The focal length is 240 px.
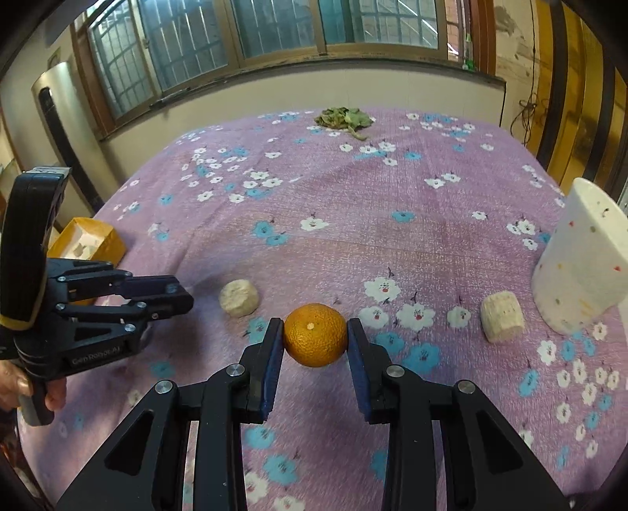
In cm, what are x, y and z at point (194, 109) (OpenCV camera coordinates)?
(-68.0, -88.7, 107.2)

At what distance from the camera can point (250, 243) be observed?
22.6 cm

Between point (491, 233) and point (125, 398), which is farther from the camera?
point (491, 233)

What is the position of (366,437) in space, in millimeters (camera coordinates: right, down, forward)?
(32, 104, 113)

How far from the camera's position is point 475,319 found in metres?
0.146

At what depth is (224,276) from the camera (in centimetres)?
20.5

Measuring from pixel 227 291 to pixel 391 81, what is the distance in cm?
115.0

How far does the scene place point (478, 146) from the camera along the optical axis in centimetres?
31.3

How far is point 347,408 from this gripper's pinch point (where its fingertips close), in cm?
5.6

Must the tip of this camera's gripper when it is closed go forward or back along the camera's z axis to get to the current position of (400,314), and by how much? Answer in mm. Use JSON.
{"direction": "forward", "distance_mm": 32}

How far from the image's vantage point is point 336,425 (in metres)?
0.121

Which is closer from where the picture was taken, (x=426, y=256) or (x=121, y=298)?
(x=426, y=256)

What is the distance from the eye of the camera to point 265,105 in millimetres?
1035

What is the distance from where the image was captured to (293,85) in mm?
934

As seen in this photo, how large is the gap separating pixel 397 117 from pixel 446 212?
0.315m

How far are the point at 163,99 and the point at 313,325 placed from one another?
5.273ft

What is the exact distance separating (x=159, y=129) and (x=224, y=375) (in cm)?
173.7

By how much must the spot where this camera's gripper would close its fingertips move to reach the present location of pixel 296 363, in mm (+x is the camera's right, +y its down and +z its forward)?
(-11, 31, 22)

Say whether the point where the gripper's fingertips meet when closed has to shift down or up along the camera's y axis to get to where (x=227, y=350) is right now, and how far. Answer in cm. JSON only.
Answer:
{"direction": "down", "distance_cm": 2.8}

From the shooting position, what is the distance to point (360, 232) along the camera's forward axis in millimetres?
217

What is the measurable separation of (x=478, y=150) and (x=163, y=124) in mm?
1657

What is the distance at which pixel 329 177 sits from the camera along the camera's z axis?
280 millimetres

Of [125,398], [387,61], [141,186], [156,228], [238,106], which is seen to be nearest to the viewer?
[125,398]

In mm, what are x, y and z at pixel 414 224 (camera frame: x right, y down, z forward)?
(98, -36, 214)

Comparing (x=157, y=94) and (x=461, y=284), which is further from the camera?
(x=157, y=94)

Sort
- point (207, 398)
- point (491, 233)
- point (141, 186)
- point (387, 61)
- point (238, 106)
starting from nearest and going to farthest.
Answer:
1. point (207, 398)
2. point (491, 233)
3. point (141, 186)
4. point (387, 61)
5. point (238, 106)

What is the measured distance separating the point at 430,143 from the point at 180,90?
147.1cm
